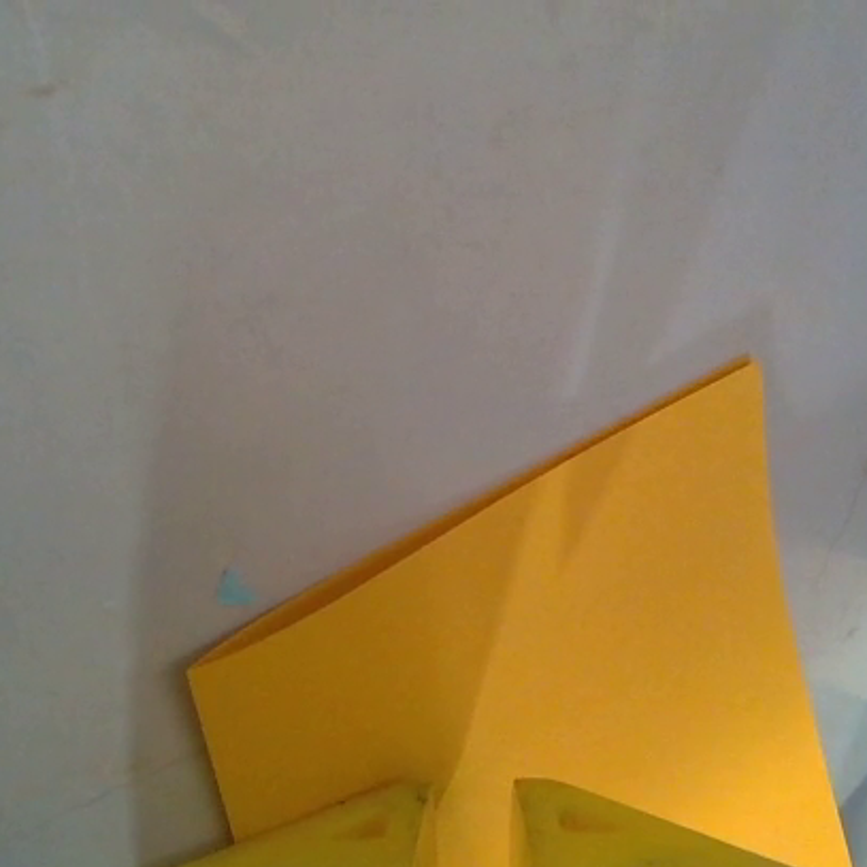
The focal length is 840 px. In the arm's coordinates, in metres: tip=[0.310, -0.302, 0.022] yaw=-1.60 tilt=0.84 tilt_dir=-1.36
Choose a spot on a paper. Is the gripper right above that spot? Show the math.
Paper: at (580, 629)
Going straight down, the gripper lands at: (446, 807)
Gap right in the image ≈ 0.025 m
Gap up in the image ≈ 0.015 m
Image right, in the arm's axes = (cos(yaw), sin(yaw)) = (cos(-1.60), sin(-1.60)) = (-0.029, -1.000)
Image up, in the arm's axes = (-sin(yaw), cos(yaw)) = (1.000, -0.029)
Move = gap right · image right + gap up · image up = 0.025 · (-0.029, -1.000) + 0.015 · (1.000, -0.029) = (0.014, -0.025) m
New position = tip + move = (0.310, -0.302) + (0.014, -0.025) = (0.324, -0.327) m
Length of the move = √(0.014² + (-0.025)²) = 0.029 m
Lined up (within 0.02 m)? 0.029 ≥ 0.02, so no
